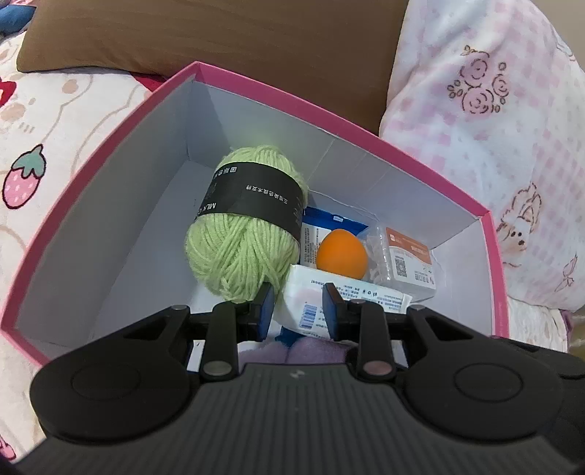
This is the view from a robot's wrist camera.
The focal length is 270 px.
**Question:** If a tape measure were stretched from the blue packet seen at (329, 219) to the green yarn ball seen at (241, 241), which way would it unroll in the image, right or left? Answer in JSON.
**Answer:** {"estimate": "left"}

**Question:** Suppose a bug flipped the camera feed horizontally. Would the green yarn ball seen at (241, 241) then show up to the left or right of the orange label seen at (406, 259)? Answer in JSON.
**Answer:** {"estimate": "right"}

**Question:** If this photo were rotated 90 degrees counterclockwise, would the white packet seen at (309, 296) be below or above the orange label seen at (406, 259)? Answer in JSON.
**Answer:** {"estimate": "below"}

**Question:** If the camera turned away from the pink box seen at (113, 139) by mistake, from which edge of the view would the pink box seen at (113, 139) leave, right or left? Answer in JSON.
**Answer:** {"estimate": "left"}

